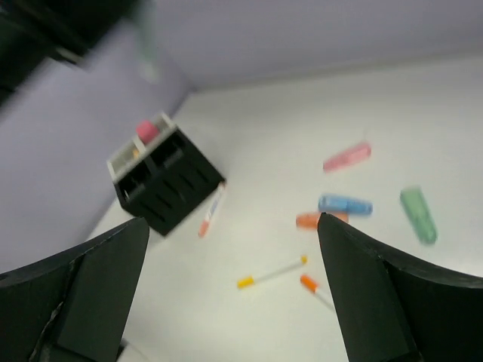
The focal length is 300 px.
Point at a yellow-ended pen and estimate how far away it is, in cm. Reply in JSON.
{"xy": [287, 267], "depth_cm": 46.3}
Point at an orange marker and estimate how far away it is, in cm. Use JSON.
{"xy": [306, 220], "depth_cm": 49.3}
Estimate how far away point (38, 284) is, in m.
0.070
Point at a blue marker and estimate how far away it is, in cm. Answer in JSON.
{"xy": [330, 203], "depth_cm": 48.4}
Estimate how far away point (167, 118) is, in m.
0.698
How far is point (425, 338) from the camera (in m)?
0.064
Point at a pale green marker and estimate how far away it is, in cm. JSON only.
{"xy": [413, 201], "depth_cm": 42.2}
